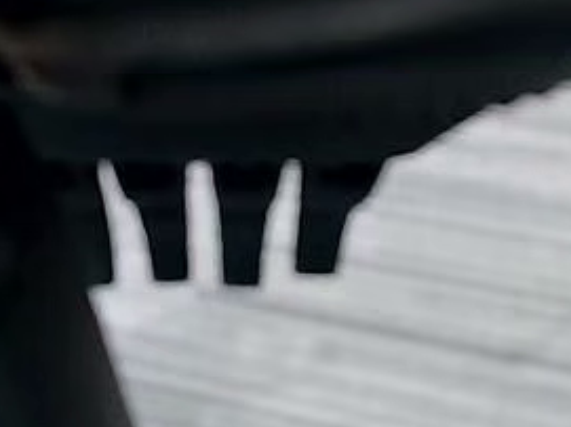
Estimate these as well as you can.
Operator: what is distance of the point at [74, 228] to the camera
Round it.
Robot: 9 cm.
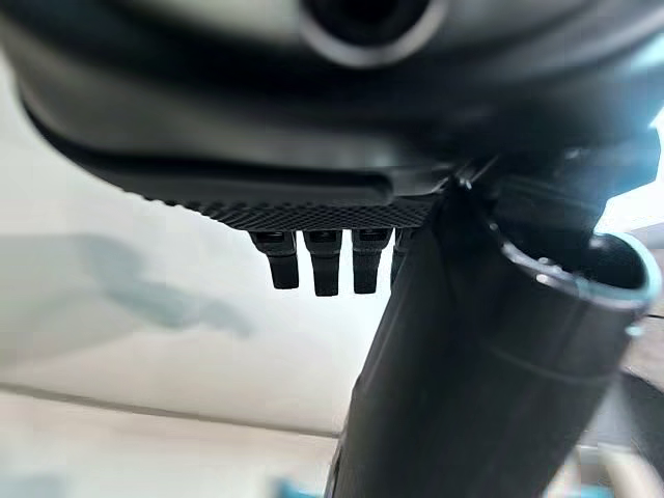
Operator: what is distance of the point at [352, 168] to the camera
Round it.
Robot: 6 cm.
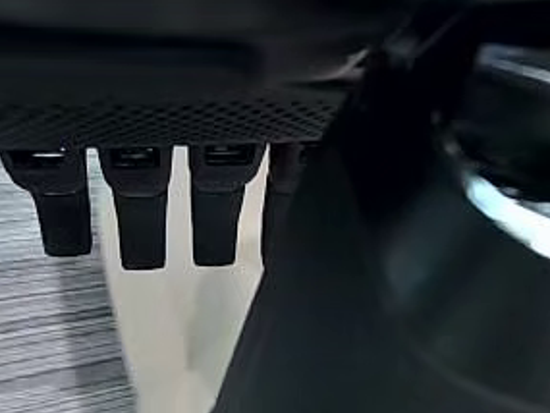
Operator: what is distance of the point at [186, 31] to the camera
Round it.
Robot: 6 cm.
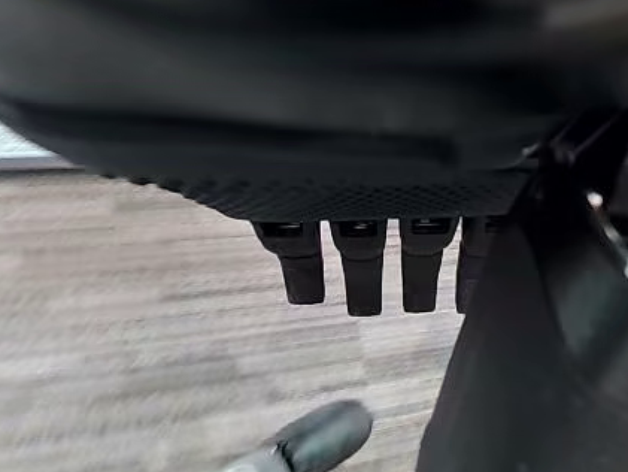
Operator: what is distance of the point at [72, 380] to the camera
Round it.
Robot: 55 cm.
